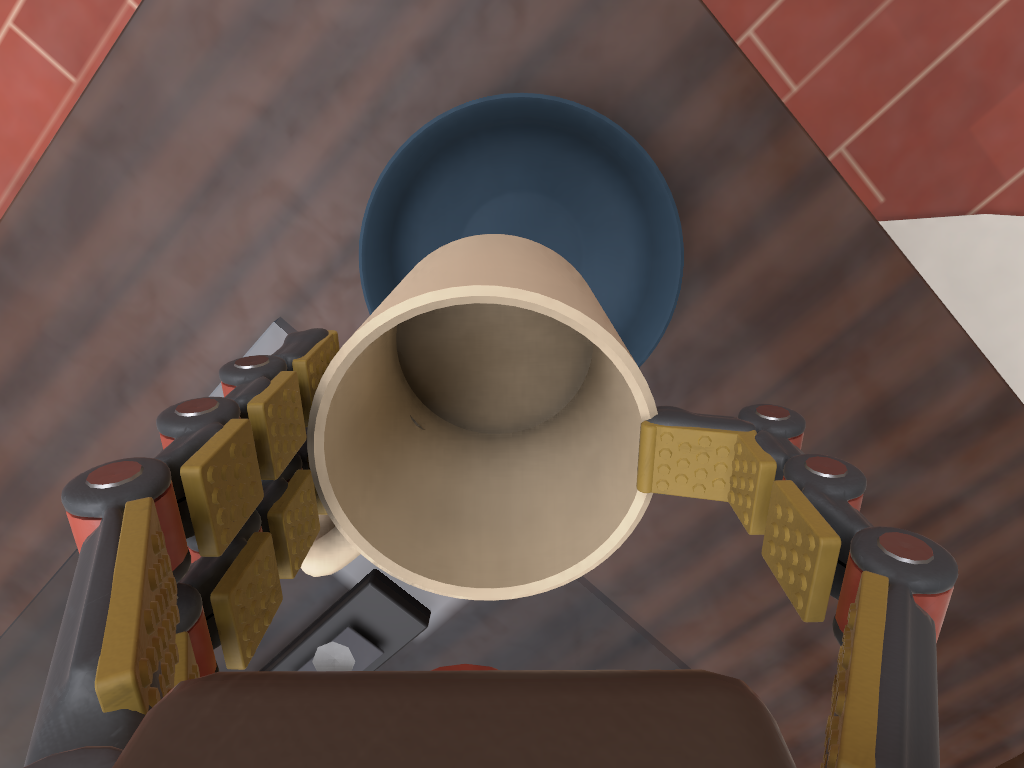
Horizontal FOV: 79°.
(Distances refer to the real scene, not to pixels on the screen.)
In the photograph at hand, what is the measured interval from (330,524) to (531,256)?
107 millimetres

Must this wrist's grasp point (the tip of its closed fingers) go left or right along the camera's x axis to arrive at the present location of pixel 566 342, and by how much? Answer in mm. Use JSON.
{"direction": "right", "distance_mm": 22}

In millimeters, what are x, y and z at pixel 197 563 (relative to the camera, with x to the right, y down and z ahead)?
(-62, 35, 122)

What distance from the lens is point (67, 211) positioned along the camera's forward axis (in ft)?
1.083

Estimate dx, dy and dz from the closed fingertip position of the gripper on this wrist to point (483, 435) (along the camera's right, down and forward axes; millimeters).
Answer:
(-10, 10, 78)

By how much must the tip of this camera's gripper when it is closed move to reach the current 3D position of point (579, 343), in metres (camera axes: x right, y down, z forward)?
(0.027, -0.025, 0.066)

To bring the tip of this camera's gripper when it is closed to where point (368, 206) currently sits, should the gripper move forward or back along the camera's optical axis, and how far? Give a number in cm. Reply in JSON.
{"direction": "forward", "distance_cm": 11.1}

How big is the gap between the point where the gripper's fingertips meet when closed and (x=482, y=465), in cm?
6.1

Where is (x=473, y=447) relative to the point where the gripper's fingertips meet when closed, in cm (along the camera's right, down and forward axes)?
(-1.3, 1.4, 6.8)

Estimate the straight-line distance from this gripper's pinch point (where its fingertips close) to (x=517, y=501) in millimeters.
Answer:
44

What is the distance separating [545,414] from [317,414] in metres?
0.115

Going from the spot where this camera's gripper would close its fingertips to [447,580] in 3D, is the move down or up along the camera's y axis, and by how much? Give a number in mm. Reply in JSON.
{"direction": "down", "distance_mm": 42}

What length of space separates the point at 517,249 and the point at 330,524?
0.348ft

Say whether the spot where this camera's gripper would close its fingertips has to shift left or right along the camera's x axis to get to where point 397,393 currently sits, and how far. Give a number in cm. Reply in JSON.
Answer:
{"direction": "left", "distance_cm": 4.0}

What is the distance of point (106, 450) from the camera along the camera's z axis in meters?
0.382

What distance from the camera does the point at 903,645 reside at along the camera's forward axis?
0.271ft

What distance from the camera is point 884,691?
76mm

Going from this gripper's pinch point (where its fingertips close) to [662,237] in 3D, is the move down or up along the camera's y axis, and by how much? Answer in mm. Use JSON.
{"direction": "up", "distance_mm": 79}

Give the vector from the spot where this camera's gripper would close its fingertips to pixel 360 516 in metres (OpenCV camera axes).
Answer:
(-0.038, 0.025, -0.004)

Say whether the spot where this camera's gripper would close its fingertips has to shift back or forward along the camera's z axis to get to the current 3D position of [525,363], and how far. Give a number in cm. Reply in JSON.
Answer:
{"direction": "forward", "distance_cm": 6.9}
